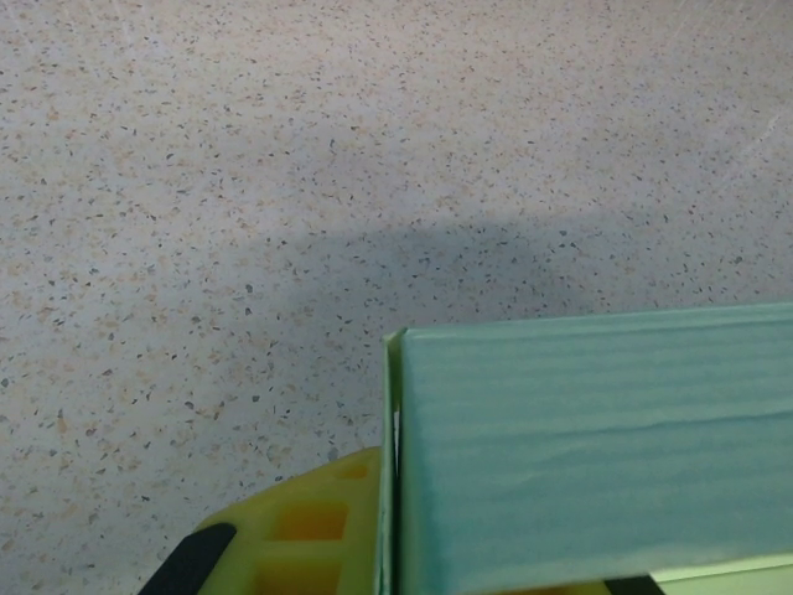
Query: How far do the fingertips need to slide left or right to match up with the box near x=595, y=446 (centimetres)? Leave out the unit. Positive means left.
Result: -2.2
